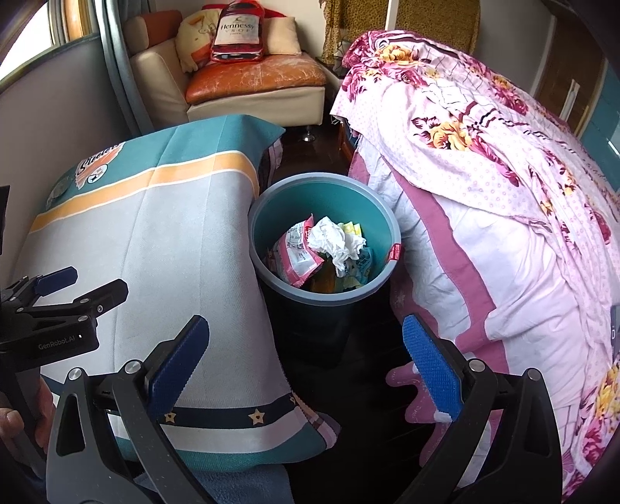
Q: Of the surface at (263, 101) and the surface at (310, 393), which is a longer way from the camera?
a: the surface at (310, 393)
b: the surface at (263, 101)
A: b: the surface at (263, 101)
Q: Tell me the distance from the viewpoint to the surface at (211, 309).
a: 18.1 inches
b: 8.8 inches
A: b: 8.8 inches
Q: Find the real distance, not the image one, between the surface at (310, 393) and the surface at (117, 240).
a: 35.8 inches
b: 21.8 inches
A: b: 21.8 inches
Q: Compute the depth of the surface at (117, 240) in camera coordinates.
a: 5.2 inches
b: 42.5 inches
c: 10.4 inches
d: 21.0 inches
A: c: 10.4 inches
Q: Measure how much further back the surface at (279, 49) is relative to the surface at (275, 373).
a: 50.7 inches
b: 28.2 inches
A: b: 28.2 inches
Q: In this picture, how far from the camera is the surface at (120, 178)?
a: 8.7 inches
b: 13.2 inches
c: 20.2 inches
A: b: 13.2 inches
Q: How far does the surface at (263, 101) sit from the surface at (120, 178)?
a: 175.0 inches
b: 30.4 inches
c: 97.7 inches
d: 54.5 inches
A: b: 30.4 inches
Q: Tell me the distance between the surface at (279, 49) and the surface at (275, 373).
a: 25.6 inches
b: 56.0 inches
c: 37.9 inches
d: 82.8 inches
A: b: 56.0 inches
